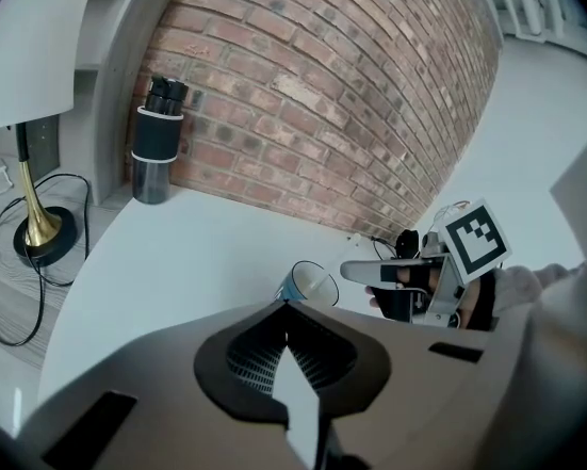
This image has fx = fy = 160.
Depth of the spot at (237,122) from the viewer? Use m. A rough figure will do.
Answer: around 0.32m
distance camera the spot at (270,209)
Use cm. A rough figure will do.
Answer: around 51cm
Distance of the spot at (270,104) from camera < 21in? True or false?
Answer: true
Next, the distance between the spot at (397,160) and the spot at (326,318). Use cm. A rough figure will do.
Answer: around 68cm
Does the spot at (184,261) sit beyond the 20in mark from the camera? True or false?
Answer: false
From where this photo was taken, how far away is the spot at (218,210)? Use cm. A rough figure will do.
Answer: around 39cm
